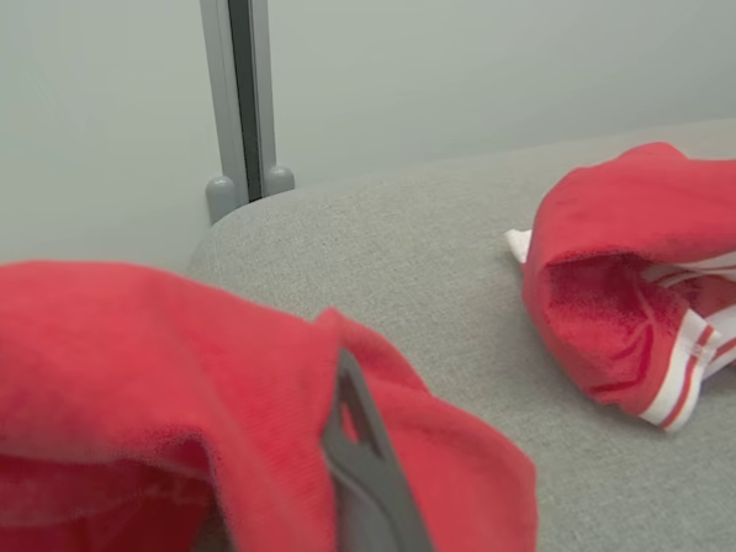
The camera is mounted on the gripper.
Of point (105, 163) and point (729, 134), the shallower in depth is point (729, 134).
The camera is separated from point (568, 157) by 54 cm.
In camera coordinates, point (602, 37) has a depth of 89 cm.
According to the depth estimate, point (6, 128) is 65 cm from the camera.
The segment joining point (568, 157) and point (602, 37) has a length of 45 cm.
